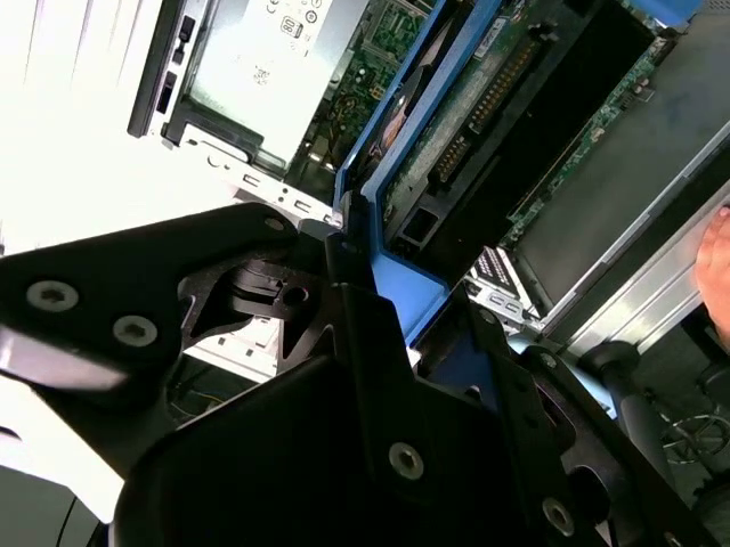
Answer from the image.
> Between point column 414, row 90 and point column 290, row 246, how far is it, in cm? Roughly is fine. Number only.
10
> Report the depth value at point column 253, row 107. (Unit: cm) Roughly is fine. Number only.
29
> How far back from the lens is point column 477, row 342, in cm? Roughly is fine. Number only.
11
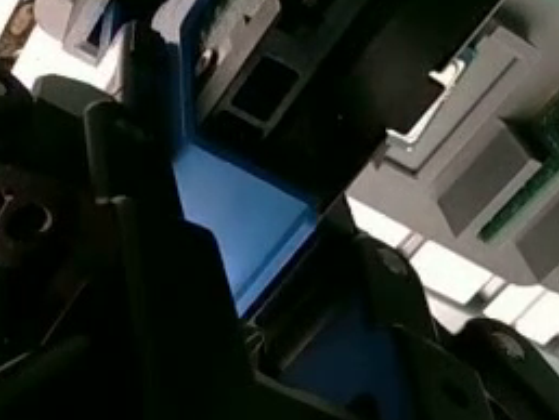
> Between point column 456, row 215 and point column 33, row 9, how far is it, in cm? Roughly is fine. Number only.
15
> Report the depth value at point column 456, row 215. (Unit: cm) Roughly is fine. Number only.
29
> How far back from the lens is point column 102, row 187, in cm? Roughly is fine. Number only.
10
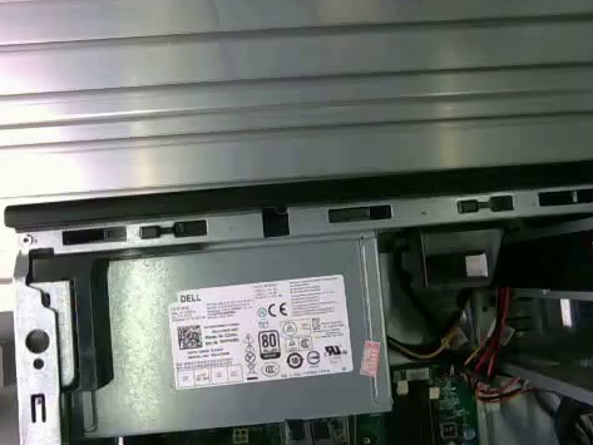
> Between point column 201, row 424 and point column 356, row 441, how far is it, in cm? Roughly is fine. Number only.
17
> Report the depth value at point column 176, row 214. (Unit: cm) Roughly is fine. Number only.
21
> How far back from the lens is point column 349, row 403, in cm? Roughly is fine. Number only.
21
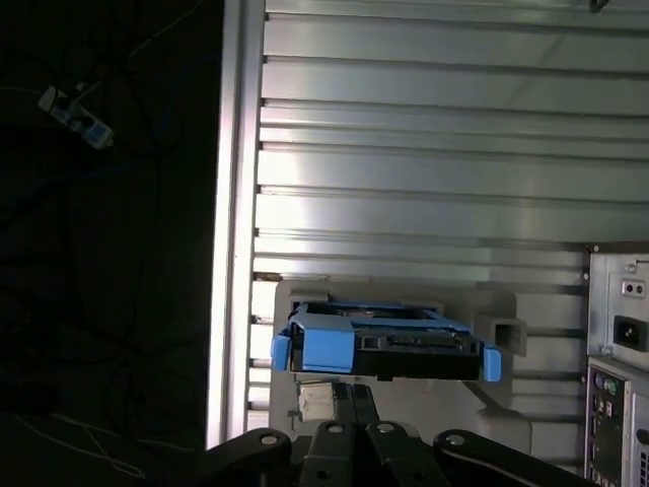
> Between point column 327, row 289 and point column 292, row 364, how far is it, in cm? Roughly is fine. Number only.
15
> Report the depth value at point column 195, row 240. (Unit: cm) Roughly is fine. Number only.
118
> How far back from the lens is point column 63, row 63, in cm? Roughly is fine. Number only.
118
